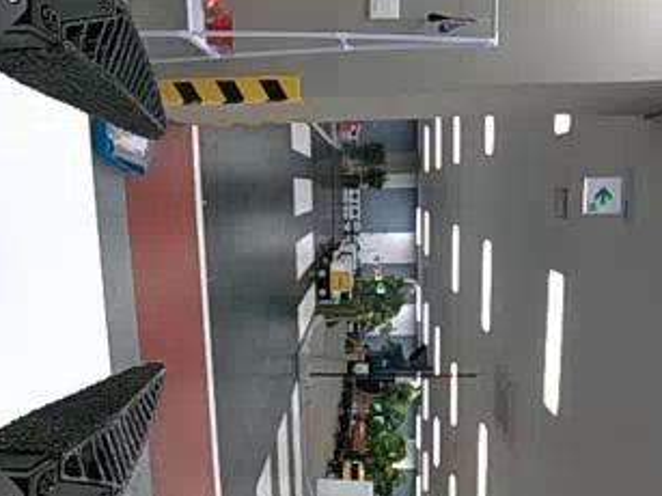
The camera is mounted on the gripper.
For the surface at (x=177, y=333) versus the surface at (x=119, y=175), closer to the camera is the surface at (x=119, y=175).
Along the camera's viewing axis, the surface at (x=190, y=488) is 285 centimetres out.
The distance from the camera to the surface at (x=652, y=343) is 260 centimetres.
From the viewpoint of this photo, the surface at (x=208, y=397) is 319 centimetres away.
